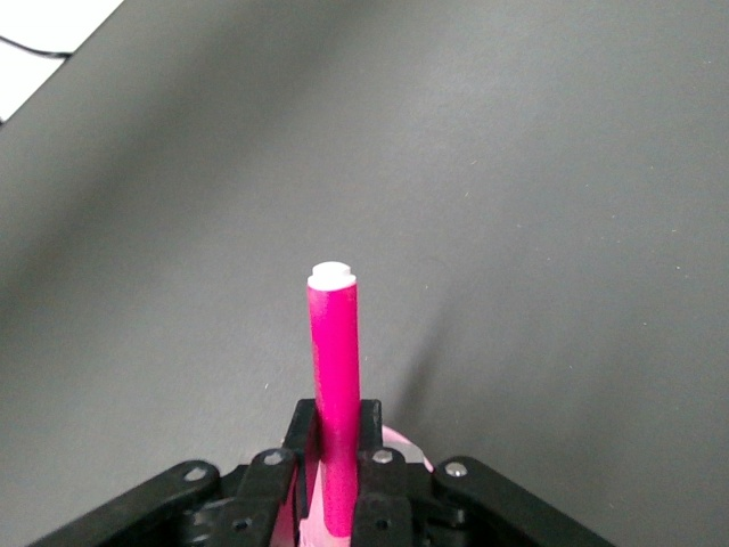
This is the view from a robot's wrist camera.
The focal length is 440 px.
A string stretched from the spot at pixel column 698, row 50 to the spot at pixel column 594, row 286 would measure 23.7cm.
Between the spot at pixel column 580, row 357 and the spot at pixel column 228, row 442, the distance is 23.3cm.
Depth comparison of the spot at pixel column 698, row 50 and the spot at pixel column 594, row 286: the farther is the spot at pixel column 698, row 50.
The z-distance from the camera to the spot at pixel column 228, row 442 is 27.7cm.
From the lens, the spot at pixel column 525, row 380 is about 28.3cm away.
